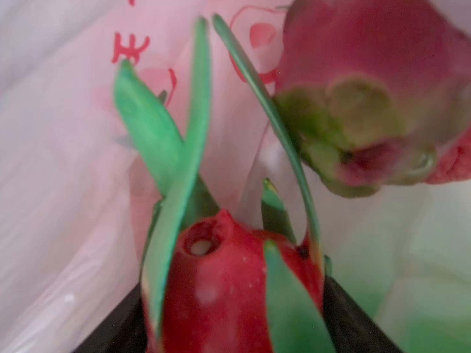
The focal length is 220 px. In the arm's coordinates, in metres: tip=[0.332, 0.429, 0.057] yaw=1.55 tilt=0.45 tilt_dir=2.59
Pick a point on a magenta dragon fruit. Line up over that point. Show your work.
Magenta dragon fruit: at (220, 293)
Going straight down, the gripper lands at: (235, 288)
Gap right in the picture ≈ -0.010 m
Gap up in the picture ≈ 0.015 m (as if seen from straight overhead; perspective puts the point's pixel below the landing spot)
Picture right, in the arm's axes = (cos(yaw), sin(yaw)) = (cos(1.55), sin(1.55)) = (0.021, 1.000)
Picture up, in the arm's axes = (-sin(yaw), cos(yaw)) = (-1.000, 0.021)
Move = gap right · picture right + gap up · picture up = -0.010 · (0.021, 1.000) + 0.015 · (-1.000, 0.021) = (-0.015, -0.010) m
Target = tip + move = (0.332, 0.429) + (-0.015, -0.010) = (0.317, 0.419) m
Length of the move = √((-0.015)² + (-0.010)²) = 0.018 m
Lined up to begin with (within 0.02 m)? 0.018 < 0.02, so yes
